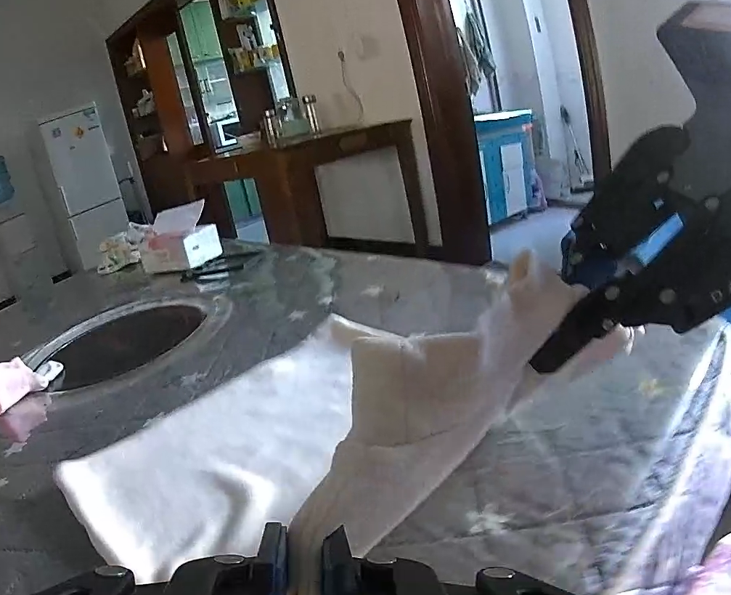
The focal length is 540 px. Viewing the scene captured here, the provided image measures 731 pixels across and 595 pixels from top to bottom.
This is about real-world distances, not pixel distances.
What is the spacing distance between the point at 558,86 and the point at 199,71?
2.837 metres

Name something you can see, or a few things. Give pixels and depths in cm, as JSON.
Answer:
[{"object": "white garment", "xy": [221, 447], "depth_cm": 34.0}, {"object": "dark round inset", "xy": [133, 338], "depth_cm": 62.4}, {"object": "tissue box", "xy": [184, 244], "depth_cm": 83.6}]

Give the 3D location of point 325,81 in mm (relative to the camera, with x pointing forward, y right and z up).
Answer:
(2654, -178, 1133)

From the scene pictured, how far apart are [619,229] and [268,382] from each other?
28.2 cm

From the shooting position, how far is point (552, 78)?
3857 mm

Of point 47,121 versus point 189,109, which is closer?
point 47,121

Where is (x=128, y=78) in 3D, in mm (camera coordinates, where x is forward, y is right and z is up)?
(4132, -1967, 2006)

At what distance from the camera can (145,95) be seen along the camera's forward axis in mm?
4133

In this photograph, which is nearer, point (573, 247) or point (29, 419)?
point (573, 247)

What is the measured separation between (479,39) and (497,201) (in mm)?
1401

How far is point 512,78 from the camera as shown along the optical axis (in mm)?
3854

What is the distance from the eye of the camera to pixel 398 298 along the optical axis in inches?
22.41

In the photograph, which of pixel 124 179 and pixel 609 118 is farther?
pixel 124 179

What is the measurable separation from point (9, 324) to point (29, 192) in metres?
3.662

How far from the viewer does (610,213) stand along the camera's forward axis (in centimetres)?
25.0

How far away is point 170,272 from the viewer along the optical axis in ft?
2.896

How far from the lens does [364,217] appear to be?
2.879 metres

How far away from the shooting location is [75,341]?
66.0 centimetres
